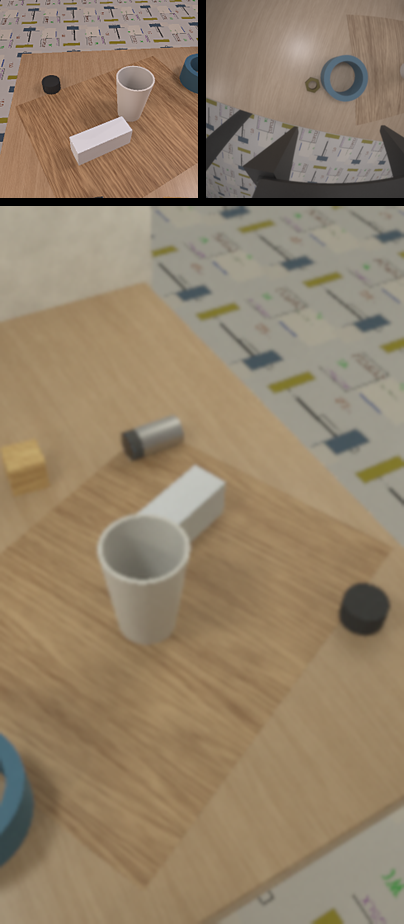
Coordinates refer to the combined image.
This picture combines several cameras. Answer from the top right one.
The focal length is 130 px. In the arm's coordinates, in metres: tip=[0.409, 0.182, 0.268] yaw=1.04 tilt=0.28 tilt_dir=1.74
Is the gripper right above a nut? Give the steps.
Nut: pixel (314, 89)
Where the gripper would land: (316, 92)
Gap right in the picture ≈ -0.006 m
Gap up in the picture ≈ 0.009 m
Picture right, in the arm's axes = (cos(yaw), sin(yaw)) = (cos(1.04), sin(1.04)) = (0.506, 0.862)
Picture up, in the arm's axes = (-sin(yaw), cos(yaw)) = (-0.862, 0.506)
Move = gap right * picture right + gap up * picture up = -0.006 * (0.506, 0.862) + 0.009 * (-0.862, 0.506) = (-0.011, -0.001) m
New position = tip + move = (0.409, 0.182) + (-0.011, -0.001) = (0.398, 0.181) m
Distance to move = sqrt((-0.011)^2 + (-0.001)^2) = 0.011 m
Lined up (within 0.02 m)? 0.011 < 0.02, so yes
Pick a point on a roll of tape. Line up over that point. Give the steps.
Roll of tape: pixel (357, 82)
Where the gripper would land: (316, 92)
Gap right in the picture ≈ 0.098 m
Gap up in the picture ≈ 0.023 m
Picture right, in the arm's axes = (cos(yaw), sin(yaw)) = (cos(1.04), sin(1.04)) = (0.506, 0.862)
Picture up, in the arm's axes = (-sin(yaw), cos(yaw)) = (-0.862, 0.506)
Move = gap right * picture right + gap up * picture up = 0.098 * (0.506, 0.862) + 0.023 * (-0.862, 0.506) = (0.030, 0.096) m
New position = tip + move = (0.409, 0.182) + (0.030, 0.096) = (0.439, 0.278) m
Distance to move = sqrt(0.030^2 + 0.096^2) = 0.101 m
Lined up before the move (within 0.02 m)? 0.101 >= 0.02, so no
